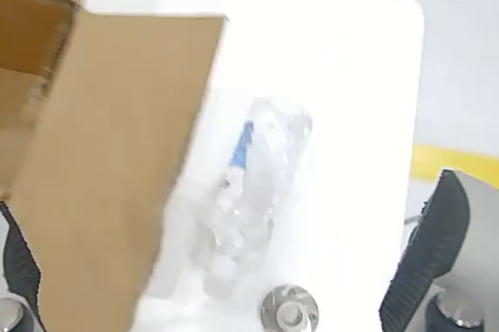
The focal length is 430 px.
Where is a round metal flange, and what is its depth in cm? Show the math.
Pixel: (288, 312)
Edges: (264, 328), (313, 299)
Size in the image = √((313 - 264)² + (328 - 299)²) = 57 px
Physical size ≈ 5.4 cm
Distance from the camera = focal length × physical size / size in the image = 430 × 5.4 / 57 = 40.7 cm
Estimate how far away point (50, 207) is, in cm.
27.1
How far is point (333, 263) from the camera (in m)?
0.42
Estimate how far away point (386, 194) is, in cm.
44.2
